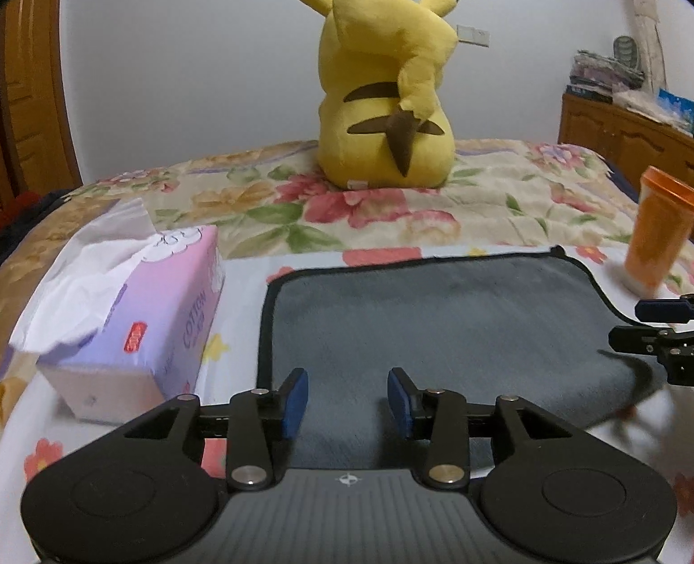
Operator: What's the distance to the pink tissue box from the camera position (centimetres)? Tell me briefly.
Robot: About 15.1 cm.
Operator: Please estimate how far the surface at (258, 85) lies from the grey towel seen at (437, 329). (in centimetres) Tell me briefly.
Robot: Straight line: 139.1 cm.
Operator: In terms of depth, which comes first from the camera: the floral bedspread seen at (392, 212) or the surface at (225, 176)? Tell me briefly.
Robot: The floral bedspread seen at (392, 212) is closer to the camera.
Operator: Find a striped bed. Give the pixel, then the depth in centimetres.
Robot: I don't see the striped bed anywhere in the frame.
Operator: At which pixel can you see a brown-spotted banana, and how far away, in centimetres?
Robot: There isn't a brown-spotted banana in this view.
